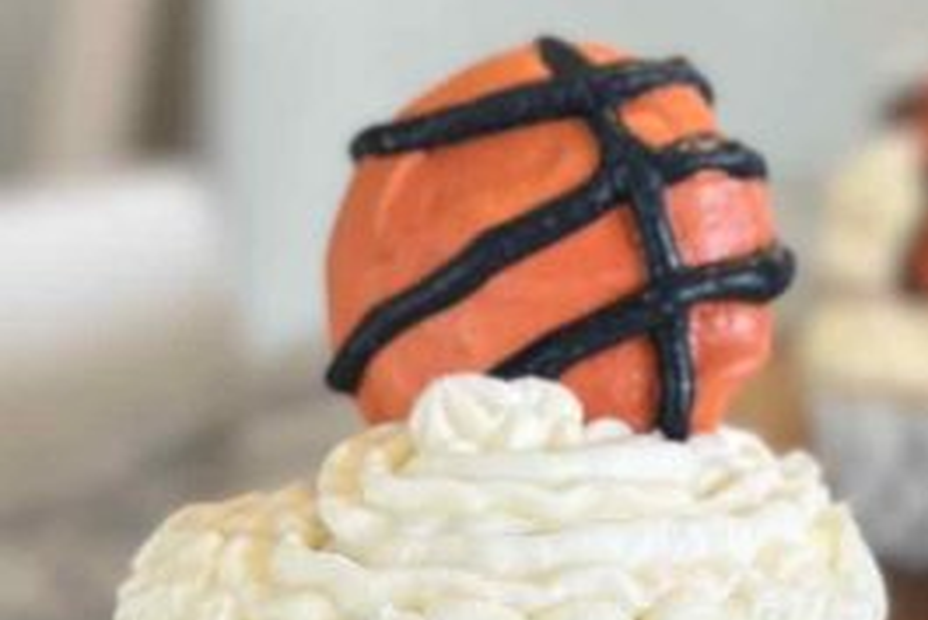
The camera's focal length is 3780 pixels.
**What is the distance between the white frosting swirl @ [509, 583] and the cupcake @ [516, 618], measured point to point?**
Around 0.6 centimetres, point to point.

